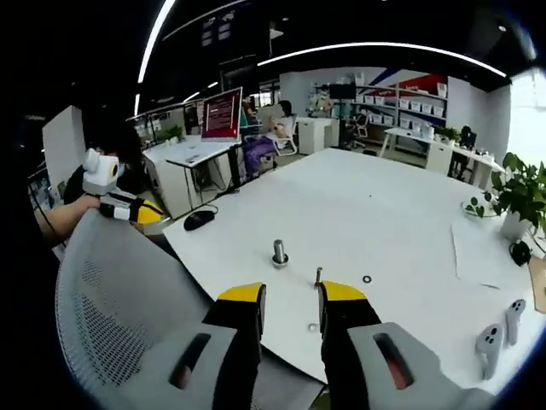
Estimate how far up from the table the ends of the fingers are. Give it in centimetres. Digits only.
20.4
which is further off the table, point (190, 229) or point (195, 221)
point (195, 221)
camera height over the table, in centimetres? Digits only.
31.7
